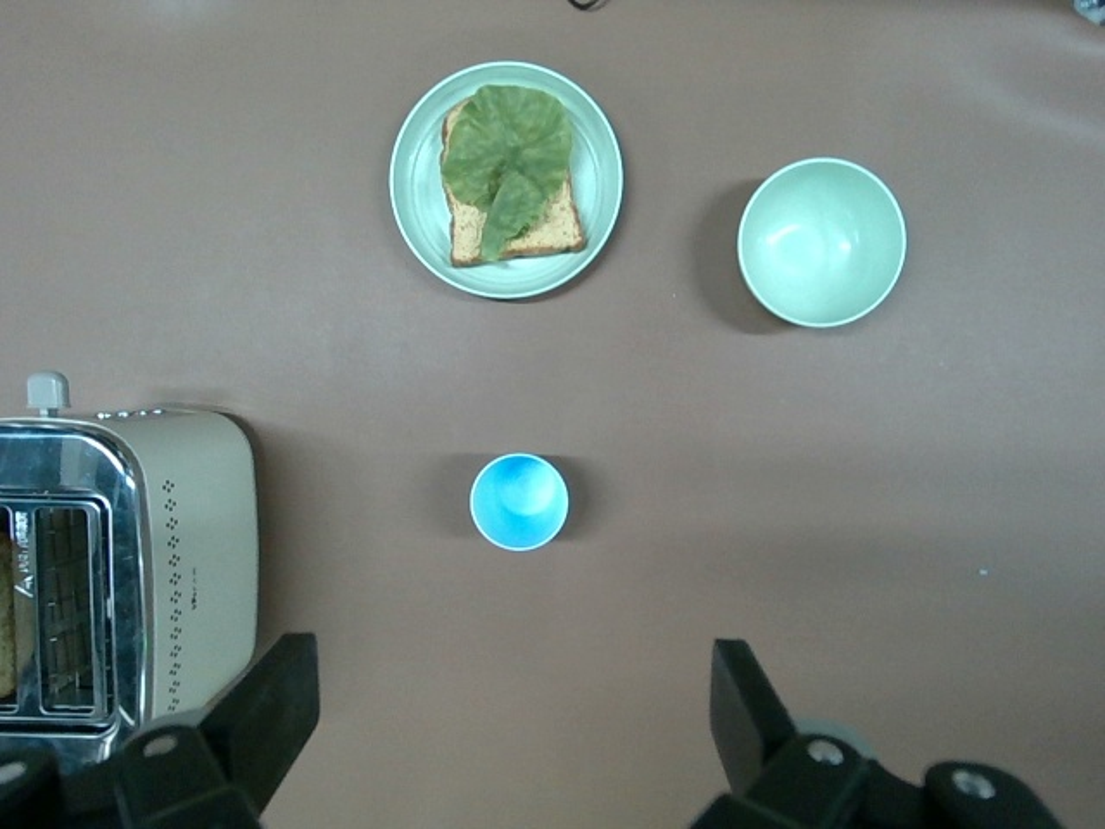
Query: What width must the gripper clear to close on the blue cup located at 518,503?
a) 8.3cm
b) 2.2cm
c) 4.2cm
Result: a
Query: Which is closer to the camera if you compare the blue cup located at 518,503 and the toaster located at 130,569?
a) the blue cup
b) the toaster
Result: b
